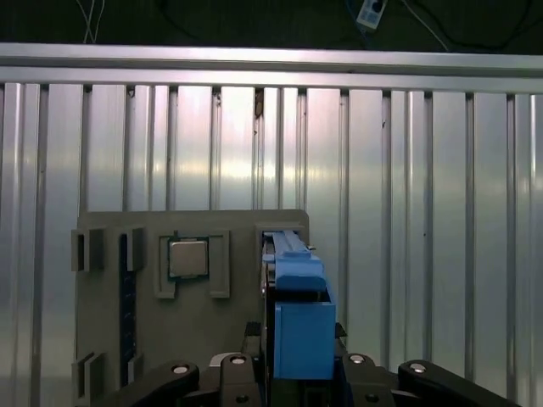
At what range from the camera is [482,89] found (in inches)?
12.45

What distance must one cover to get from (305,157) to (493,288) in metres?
0.216

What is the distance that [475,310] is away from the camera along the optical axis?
312mm

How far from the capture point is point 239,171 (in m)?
0.311

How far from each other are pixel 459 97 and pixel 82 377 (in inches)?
16.47

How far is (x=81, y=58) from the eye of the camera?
0.309 meters

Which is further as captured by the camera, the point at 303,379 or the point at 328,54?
the point at 328,54

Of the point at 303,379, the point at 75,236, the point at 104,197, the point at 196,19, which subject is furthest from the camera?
the point at 196,19

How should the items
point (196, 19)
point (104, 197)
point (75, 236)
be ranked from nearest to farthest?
point (75, 236) → point (104, 197) → point (196, 19)

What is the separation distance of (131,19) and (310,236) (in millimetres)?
1196

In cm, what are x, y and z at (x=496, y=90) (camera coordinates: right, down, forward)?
(21.6, -11.1, 31.7)

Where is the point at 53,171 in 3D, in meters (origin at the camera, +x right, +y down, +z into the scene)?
(-0.200, -0.033, 0.308)

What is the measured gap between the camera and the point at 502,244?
1.031 feet

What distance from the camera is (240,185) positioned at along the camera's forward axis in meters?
0.311

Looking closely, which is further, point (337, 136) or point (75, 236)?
point (337, 136)

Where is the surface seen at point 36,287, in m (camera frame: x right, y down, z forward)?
(-0.214, 0.074, 0.305)

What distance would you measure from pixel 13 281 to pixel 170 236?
0.153 metres

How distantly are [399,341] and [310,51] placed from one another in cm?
28.2

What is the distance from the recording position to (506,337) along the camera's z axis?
31.2 cm

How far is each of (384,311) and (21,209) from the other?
0.349 metres

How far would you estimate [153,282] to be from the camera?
0.290 meters

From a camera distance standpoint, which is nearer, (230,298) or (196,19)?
(230,298)

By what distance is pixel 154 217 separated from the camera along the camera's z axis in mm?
302
